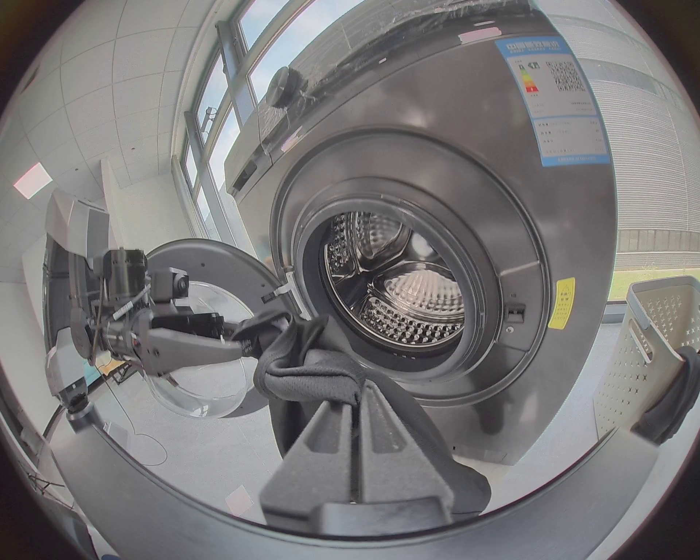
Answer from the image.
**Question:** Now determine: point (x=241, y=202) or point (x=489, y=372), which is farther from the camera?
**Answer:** point (x=241, y=202)

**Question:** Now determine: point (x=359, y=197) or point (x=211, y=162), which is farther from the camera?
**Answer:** point (x=211, y=162)

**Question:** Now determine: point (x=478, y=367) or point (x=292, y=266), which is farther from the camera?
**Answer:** point (x=292, y=266)

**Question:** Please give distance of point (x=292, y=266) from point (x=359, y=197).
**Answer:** They're about 8.8 inches apart.

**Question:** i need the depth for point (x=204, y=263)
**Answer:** Its depth is about 12.6 inches.

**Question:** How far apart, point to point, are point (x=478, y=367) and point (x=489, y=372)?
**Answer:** Approximately 0.7 inches.

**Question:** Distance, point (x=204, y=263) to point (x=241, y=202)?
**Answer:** 6.3 inches

